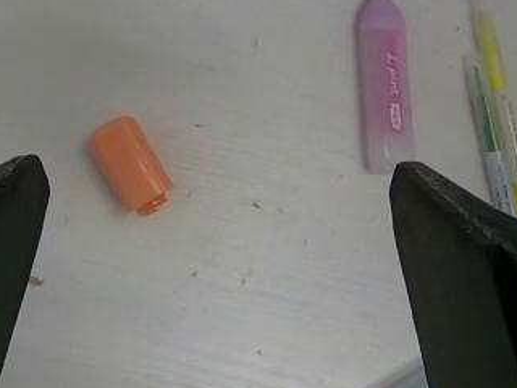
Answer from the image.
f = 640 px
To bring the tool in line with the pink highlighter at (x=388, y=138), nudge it right.
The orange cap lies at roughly 282 mm from the camera.
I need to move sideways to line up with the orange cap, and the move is 42 mm left.
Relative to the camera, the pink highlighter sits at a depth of 312 mm.
